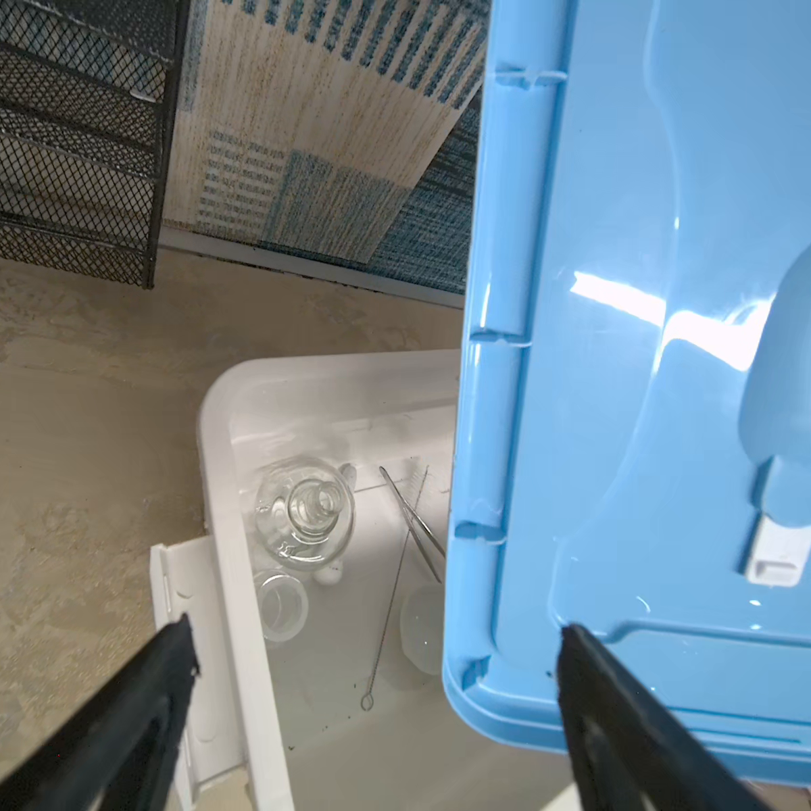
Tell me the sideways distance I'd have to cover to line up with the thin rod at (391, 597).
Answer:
0.7 in to the right
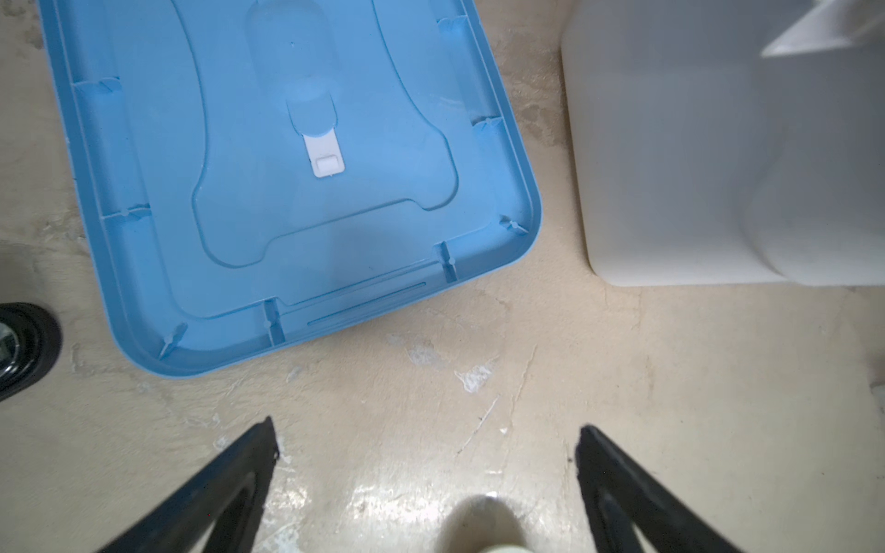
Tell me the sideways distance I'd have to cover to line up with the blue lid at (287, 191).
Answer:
3.1 in to the left
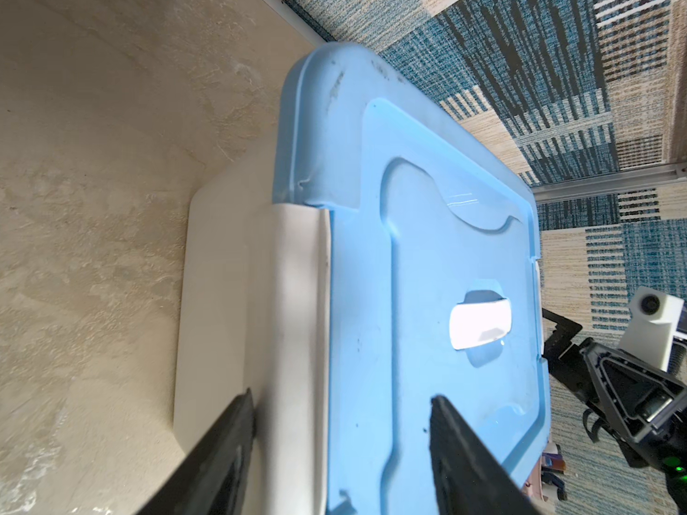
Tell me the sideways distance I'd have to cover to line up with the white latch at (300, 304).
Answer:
0.5 in to the left
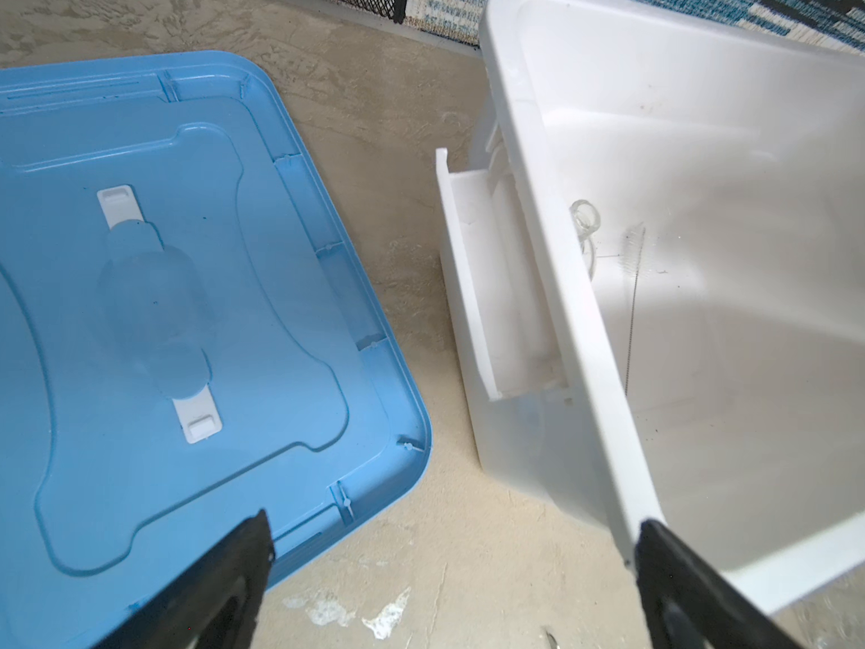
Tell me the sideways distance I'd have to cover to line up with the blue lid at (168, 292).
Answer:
6.9 in to the left
